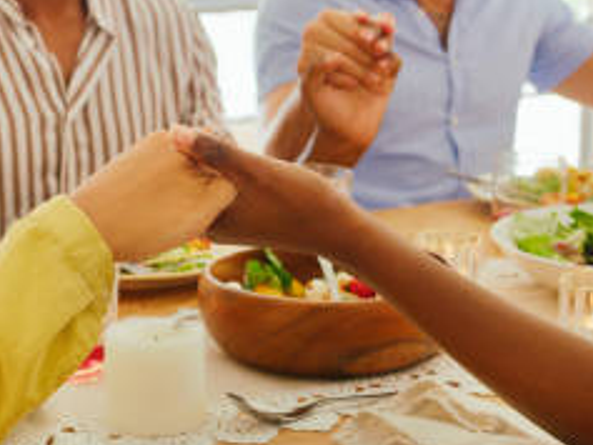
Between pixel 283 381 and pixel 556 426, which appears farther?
pixel 283 381

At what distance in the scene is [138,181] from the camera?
3.53ft

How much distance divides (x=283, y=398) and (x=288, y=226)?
0.20 meters

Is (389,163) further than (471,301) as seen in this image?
Yes

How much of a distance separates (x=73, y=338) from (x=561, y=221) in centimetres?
100

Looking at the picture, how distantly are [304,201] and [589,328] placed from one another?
0.42 m

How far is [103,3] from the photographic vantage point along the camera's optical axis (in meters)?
2.39

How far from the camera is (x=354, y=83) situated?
6.32 ft

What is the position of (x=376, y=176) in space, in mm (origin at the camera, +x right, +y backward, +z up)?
(177, -2772, 103)

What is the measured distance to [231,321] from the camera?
134 centimetres

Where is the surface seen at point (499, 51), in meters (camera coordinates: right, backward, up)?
(0.46, -2.85, 0.39)

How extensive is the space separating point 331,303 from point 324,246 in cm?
15

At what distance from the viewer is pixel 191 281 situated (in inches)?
65.3

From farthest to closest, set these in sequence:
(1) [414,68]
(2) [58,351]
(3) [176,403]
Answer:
(1) [414,68] > (3) [176,403] > (2) [58,351]

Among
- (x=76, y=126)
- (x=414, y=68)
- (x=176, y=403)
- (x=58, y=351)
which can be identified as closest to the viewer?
(x=58, y=351)

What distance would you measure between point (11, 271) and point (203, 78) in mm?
1582

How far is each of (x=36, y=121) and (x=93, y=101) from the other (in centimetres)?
12

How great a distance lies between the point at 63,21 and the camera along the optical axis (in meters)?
2.37

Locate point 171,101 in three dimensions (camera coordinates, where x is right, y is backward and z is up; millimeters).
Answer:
(-248, -2459, 240)

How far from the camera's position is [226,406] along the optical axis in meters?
1.26

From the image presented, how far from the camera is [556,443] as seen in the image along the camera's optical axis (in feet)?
3.72

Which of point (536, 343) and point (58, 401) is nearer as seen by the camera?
point (536, 343)

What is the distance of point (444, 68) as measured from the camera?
2783 millimetres
